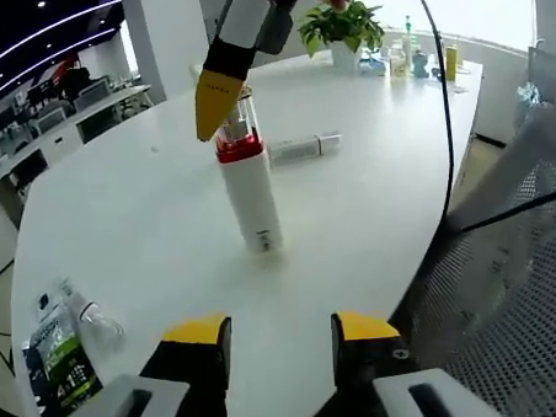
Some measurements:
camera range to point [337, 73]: 92.1 cm
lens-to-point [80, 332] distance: 20.8 cm
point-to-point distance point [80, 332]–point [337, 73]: 109.3 cm
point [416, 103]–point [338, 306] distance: 57.7 cm
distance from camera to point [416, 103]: 55.7 cm
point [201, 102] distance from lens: 14.3 cm
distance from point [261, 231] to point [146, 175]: 34.7 cm
